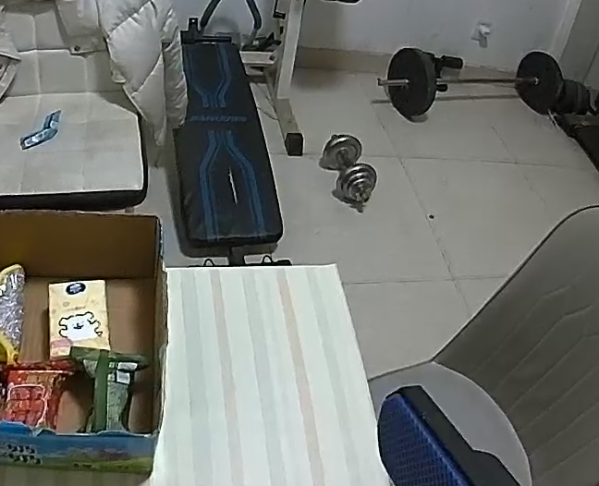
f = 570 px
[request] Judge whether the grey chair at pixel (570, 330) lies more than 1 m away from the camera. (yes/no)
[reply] no
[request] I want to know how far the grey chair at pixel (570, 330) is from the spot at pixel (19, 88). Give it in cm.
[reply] Roughly 132.4 cm in a straight line.
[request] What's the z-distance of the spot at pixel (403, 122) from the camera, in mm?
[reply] It's 2270 mm away.
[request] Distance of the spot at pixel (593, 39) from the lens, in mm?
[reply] 2508 mm or so.
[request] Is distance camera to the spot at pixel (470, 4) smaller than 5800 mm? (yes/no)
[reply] yes
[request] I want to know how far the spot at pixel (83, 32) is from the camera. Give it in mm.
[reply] Its depth is about 1231 mm.
